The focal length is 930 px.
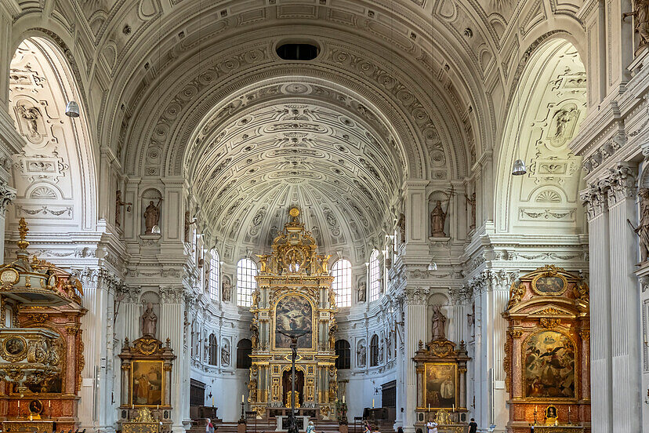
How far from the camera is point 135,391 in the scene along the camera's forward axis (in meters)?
33.4

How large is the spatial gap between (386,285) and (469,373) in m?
14.1

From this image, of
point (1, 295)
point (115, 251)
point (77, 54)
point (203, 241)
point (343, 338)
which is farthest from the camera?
point (343, 338)

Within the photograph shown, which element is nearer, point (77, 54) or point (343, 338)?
point (77, 54)

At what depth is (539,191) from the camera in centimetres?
3014

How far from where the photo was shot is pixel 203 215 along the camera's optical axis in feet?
154

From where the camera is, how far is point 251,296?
2240 inches

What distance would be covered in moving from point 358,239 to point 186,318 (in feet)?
65.6

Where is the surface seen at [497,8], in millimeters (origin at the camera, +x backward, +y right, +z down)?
(-27580, 5073, -6114)

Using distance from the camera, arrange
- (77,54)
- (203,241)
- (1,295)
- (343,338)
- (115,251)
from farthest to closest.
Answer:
(343,338) > (203,241) > (115,251) > (77,54) > (1,295)

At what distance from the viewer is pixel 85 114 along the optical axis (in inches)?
1072

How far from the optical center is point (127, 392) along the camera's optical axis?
109 feet

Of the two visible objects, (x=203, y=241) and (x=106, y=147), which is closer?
(x=106, y=147)

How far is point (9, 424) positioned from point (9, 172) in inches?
401

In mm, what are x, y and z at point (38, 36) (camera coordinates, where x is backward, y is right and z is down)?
(-22338, -6908, -4351)

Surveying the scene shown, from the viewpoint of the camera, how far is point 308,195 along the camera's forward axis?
55088mm

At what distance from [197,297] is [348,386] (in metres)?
17.0

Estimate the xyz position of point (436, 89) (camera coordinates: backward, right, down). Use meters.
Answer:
(-34.76, 4.14, -4.73)

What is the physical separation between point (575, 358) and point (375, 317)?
24.4 m

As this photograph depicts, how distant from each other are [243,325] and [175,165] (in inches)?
901

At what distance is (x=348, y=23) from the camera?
111 feet

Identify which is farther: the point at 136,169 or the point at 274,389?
the point at 274,389

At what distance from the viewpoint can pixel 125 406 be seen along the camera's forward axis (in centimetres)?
3300
